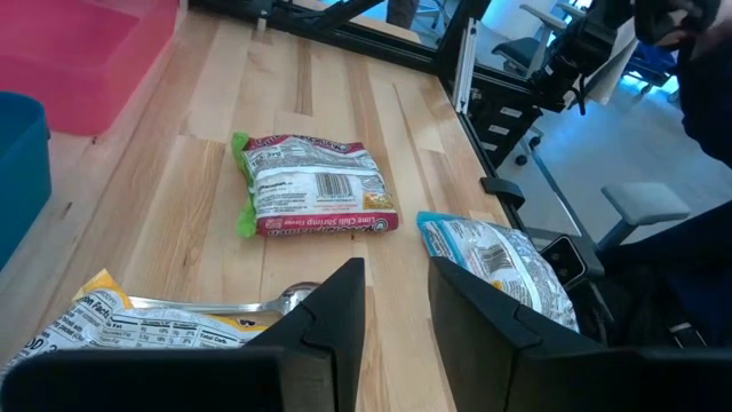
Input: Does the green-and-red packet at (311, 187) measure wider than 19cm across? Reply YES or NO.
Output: NO
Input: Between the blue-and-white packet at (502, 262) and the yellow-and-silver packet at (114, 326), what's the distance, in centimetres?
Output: 27.3cm
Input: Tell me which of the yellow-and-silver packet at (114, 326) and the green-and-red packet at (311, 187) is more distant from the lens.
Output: The green-and-red packet
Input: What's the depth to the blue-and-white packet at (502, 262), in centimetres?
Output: 31.2cm
